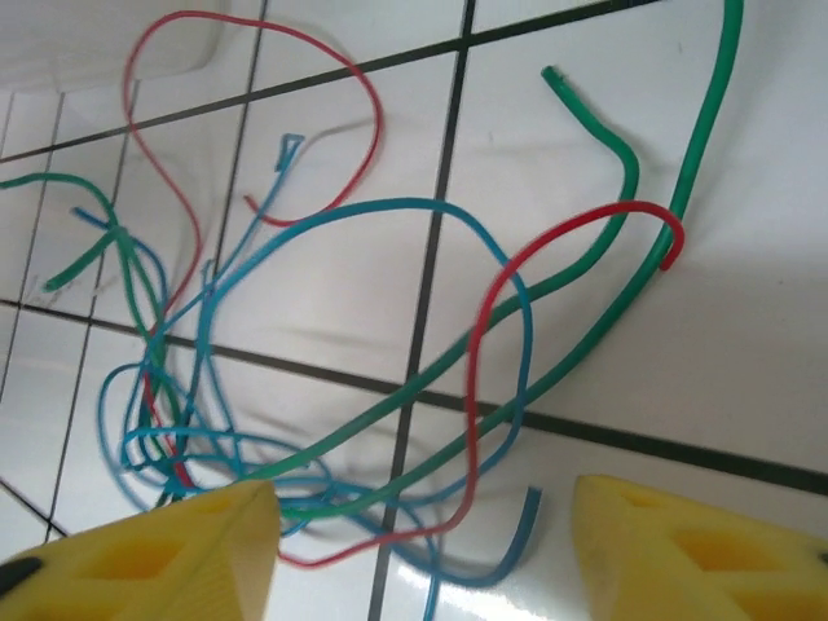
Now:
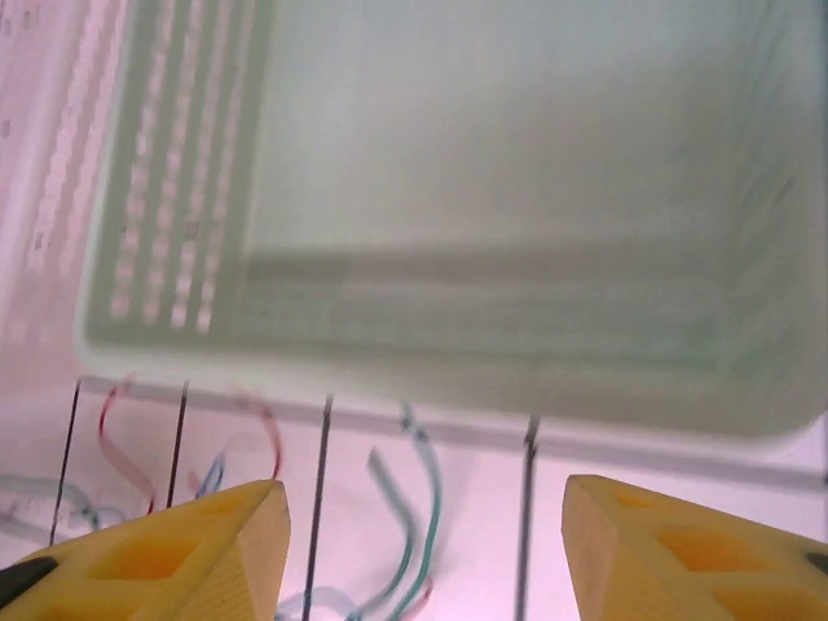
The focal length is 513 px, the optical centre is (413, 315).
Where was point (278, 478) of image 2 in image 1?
[377, 161]
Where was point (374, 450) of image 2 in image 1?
[554, 63]
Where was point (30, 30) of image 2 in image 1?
out of view
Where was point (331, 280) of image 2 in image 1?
out of view
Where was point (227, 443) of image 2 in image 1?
[302, 136]
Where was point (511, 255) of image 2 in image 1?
out of view
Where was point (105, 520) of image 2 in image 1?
[144, 284]
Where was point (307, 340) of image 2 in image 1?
out of view
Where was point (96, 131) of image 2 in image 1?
out of view
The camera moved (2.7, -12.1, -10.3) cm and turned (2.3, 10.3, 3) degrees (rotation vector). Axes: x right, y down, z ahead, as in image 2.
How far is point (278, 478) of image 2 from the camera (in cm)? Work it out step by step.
In image 1: (377, 161)
Lens distortion: small
Without the rotation = (377, 161) rotated by (-2.3, -10.3, -3) degrees = (275, 183)
Disparity in y = 183 - 478 = -295 px
Pixels from centre = 183 - 315 = -132 px
Depth = (focal length * move down - pixels from centre * move ahead) / disparity = (513 * (-12.1) - (-132) * (-10.3)) / (-295) = (-6207.3 - 1359.6) / (-295) = -7566.9 / (-295) = 25.7 cm
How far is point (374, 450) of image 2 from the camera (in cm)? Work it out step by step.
In image 1: (554, 63)
Lens distortion: small
Without the rotation = (554, 63) rotated by (-2.3, -10.3, -3) degrees = (445, 91)
Disparity in y = 91 - 450 = -359 px
Pixels from centre = 91 - 315 = -224 px
Depth = (focal length * move down - pixels from centre * move ahead) / disparity = (513 * (-12.1) - (-224) * (-10.3)) / (-359) = (-6207.3 - 2307.2) / (-359) = -8514.5 / (-359) = 23.7 cm
